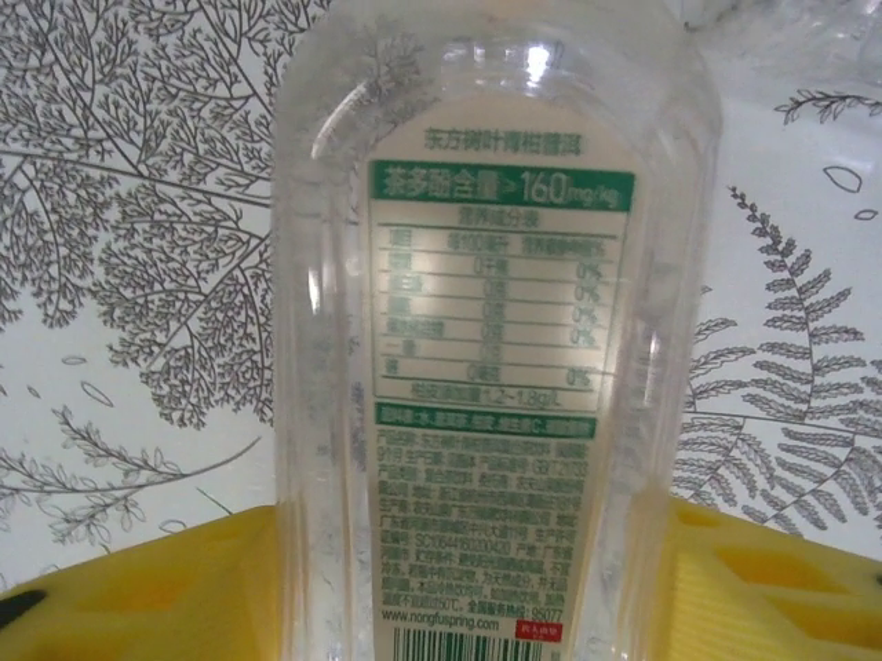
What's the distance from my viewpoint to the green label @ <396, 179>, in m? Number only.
0.060
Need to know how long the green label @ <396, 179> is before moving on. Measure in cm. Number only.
2.9
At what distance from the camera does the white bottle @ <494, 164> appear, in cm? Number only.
5.9
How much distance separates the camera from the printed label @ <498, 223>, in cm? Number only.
6.0
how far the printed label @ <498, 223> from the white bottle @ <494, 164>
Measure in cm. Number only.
0.6
